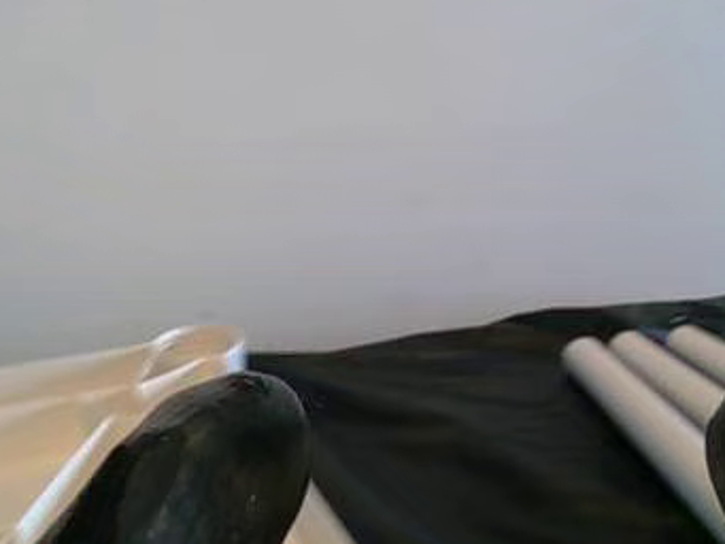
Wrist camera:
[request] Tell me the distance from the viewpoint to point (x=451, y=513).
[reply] 42.2 centimeters
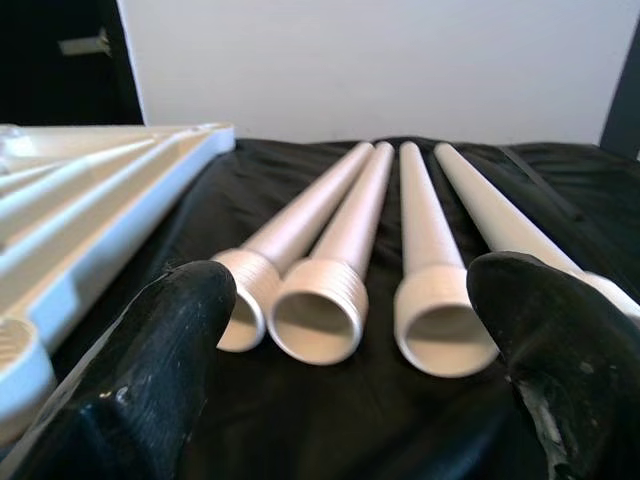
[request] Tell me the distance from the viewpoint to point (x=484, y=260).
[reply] 9.2 centimeters
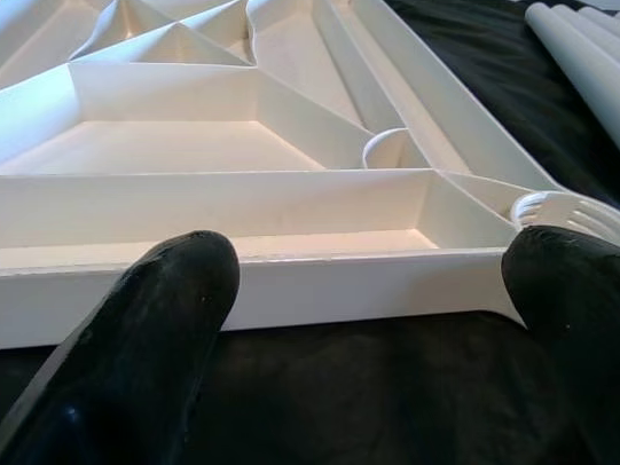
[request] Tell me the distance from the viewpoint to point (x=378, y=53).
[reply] 35.6 centimeters
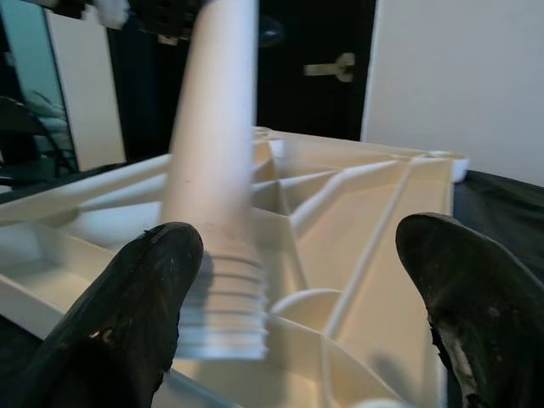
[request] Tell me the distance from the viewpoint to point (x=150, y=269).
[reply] 7.1 centimeters
